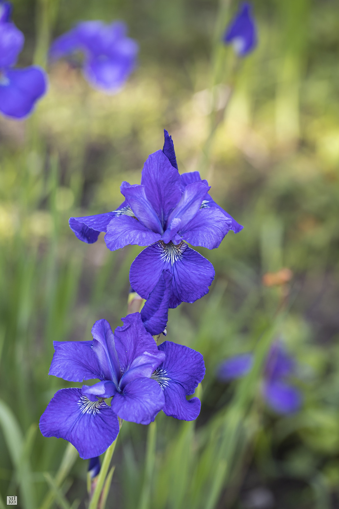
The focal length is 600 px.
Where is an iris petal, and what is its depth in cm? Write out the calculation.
Position in the image: (80, 422)
Edge pixels: (47, 406), (115, 438)
Apparent span = sqrt((115 - 47)^2 + (438 - 406)^2) = 75 px
Physical span: about 3.5 cm
Depth = focal length * physical span / apparent span = 600 * 3.5 / 75 = 28.0 cm
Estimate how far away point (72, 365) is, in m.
0.293
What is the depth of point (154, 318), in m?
0.281
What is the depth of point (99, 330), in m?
0.294
